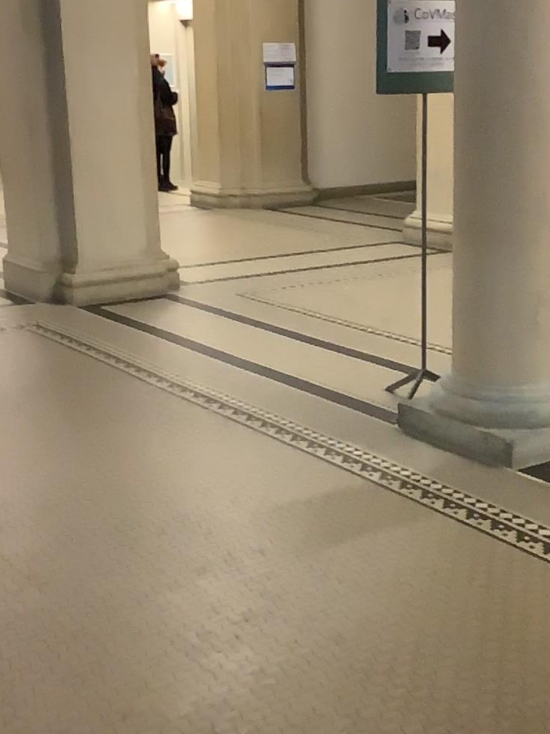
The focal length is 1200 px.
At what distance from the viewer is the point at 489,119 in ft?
15.3

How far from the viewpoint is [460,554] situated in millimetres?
3818

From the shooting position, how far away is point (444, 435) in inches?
192

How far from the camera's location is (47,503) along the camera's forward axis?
14.3 feet

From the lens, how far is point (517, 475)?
14.8 feet

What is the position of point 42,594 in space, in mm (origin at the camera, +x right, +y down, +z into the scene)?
(-684, 669, 3620)

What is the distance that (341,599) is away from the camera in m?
3.53

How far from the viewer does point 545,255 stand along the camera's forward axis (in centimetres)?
466

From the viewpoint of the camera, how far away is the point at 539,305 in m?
4.71

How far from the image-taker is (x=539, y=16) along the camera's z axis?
441 cm
